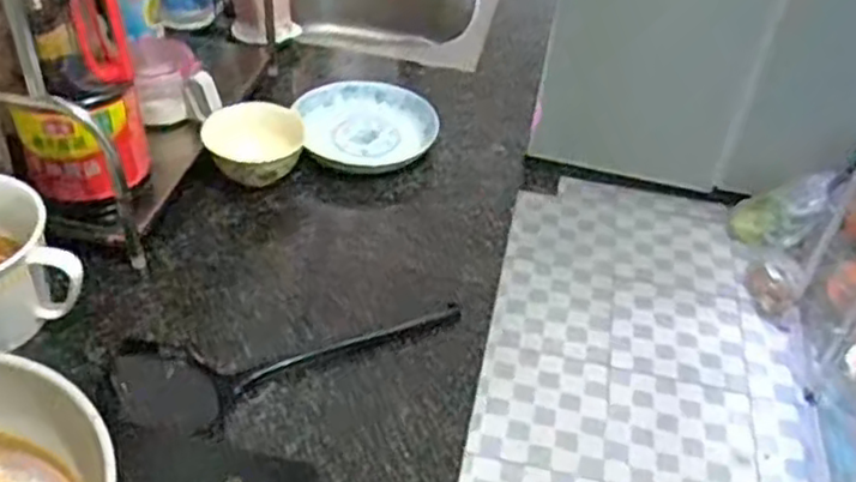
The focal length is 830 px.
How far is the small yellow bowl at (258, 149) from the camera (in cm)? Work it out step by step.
Edge pixels: (199, 135), (304, 135)
True size ≈ 11.6 cm
Size in pixels = 304 − 199 = 105 px
Depth = focal length × true size ÷ size in pixels = 830 × 11.6 ÷ 105 = 91.7 cm
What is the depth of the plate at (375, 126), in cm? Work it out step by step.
Edge pixels: (303, 126), (440, 126)
True size ≈ 16.9 cm
Size in pixels = 440 − 303 = 137 px
Depth = focal length × true size ÷ size in pixels = 830 × 16.9 ÷ 137 = 102.4 cm
